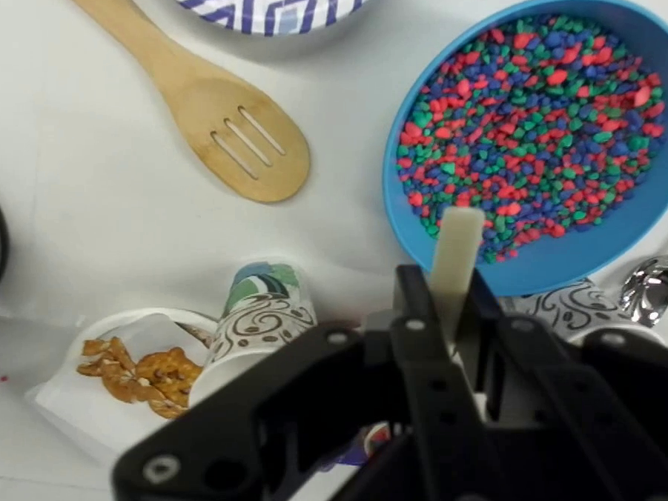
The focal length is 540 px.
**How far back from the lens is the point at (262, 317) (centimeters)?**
About 32.0 cm

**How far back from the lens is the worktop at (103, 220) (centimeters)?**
About 36.5 cm

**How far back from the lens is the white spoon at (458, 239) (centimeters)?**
About 14.6 cm

